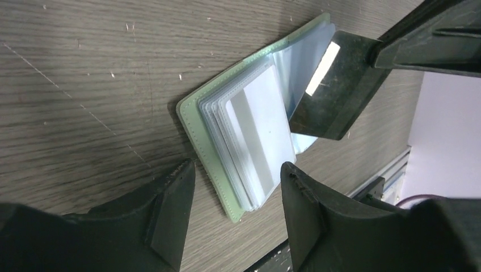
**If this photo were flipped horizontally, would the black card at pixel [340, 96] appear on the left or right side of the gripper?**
left

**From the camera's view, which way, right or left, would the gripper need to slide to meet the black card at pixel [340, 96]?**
right

